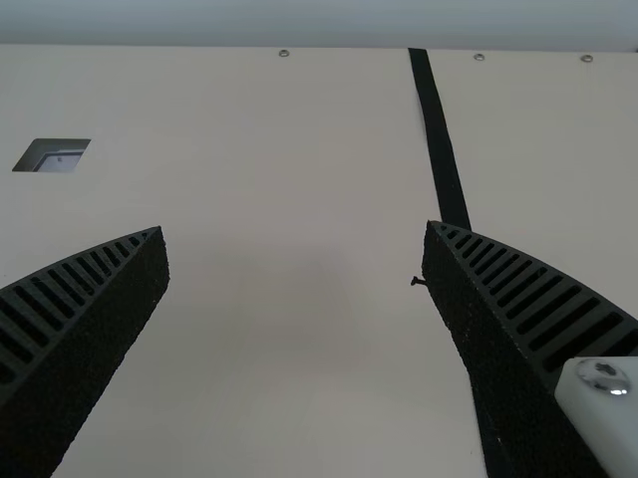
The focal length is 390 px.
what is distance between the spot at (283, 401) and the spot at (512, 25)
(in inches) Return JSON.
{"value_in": 22.5}

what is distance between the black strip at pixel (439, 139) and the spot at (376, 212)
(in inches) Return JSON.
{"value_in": 4.9}

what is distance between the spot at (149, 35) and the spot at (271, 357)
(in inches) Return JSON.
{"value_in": 20.8}

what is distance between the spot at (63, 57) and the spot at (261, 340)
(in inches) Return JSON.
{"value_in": 20.0}

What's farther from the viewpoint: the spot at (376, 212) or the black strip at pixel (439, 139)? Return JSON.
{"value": "black strip at pixel (439, 139)"}

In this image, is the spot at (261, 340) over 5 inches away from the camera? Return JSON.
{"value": true}

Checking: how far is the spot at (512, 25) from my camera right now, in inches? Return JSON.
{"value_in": 21.1}

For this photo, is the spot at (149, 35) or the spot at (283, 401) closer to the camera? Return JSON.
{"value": "spot at (283, 401)"}

